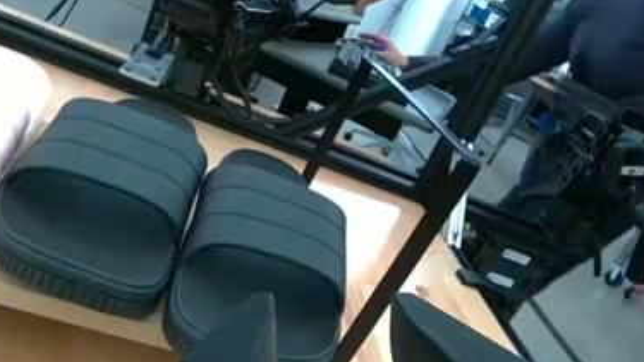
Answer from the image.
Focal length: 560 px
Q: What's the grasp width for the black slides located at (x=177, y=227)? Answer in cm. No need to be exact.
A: That'd be about 9 cm.
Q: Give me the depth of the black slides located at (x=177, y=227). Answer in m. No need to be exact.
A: 0.28 m, roughly.
